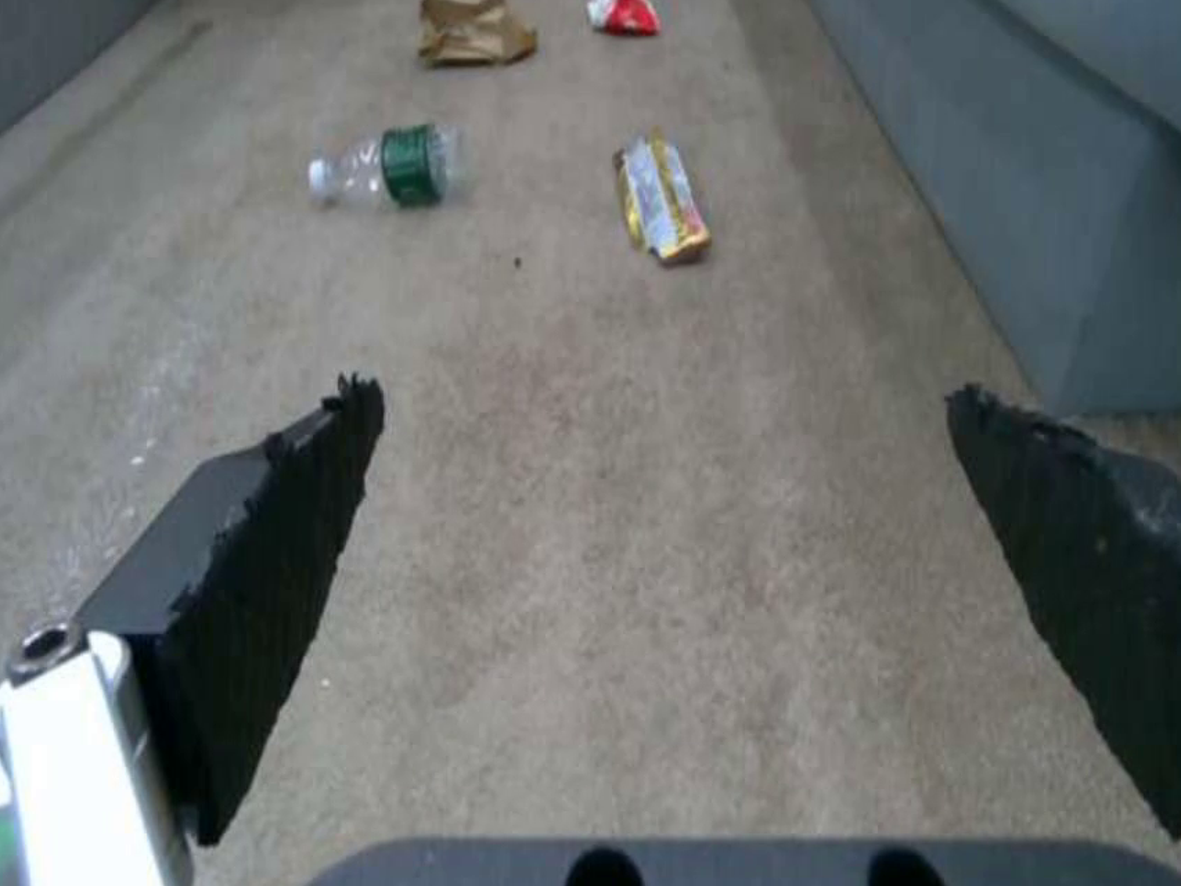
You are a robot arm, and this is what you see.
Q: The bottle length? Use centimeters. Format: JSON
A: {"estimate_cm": 17.2}
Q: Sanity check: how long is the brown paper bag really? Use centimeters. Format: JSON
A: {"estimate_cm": 15.9}
